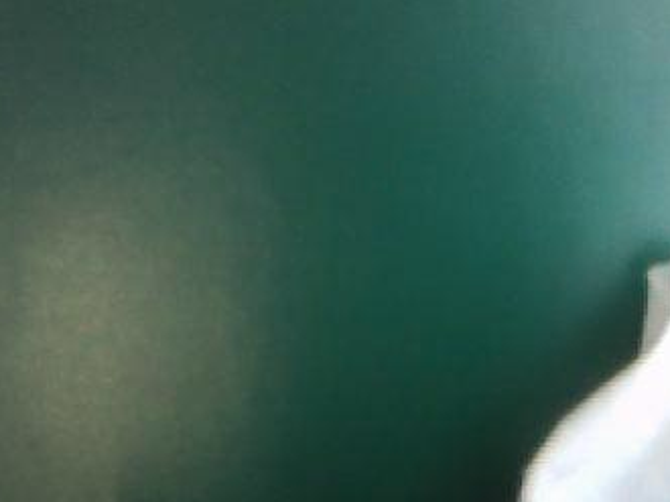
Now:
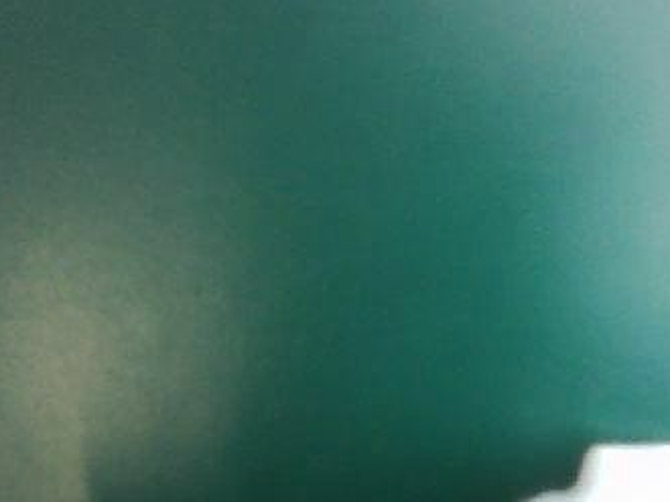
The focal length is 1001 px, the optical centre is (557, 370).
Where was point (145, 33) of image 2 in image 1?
out of view
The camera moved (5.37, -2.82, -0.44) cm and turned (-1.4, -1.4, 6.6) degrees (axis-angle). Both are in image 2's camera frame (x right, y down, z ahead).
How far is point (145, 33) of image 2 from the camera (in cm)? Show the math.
In image 1: out of view, so can't triangulate
Estimated depth ≈ 10.1 cm
